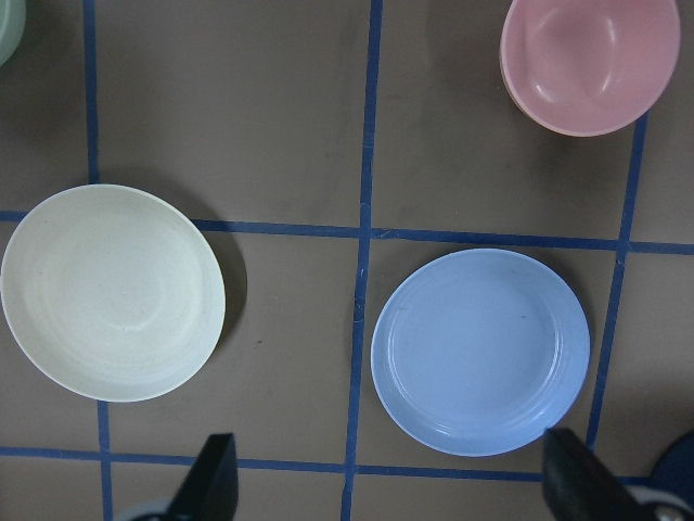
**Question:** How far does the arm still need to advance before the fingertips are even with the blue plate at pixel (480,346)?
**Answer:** 31.4 cm.

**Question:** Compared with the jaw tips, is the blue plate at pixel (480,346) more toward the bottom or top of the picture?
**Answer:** Top.

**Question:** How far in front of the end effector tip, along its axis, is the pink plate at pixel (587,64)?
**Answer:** 28.4 cm.

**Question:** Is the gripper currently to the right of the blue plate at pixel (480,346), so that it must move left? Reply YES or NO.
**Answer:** NO.

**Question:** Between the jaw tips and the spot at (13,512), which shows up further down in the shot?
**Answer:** The spot at (13,512).

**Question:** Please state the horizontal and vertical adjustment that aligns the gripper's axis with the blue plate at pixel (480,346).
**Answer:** Right: 11.0 cm / down: 5.5 cm.

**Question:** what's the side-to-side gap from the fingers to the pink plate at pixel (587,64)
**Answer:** Right: 18.5 cm.

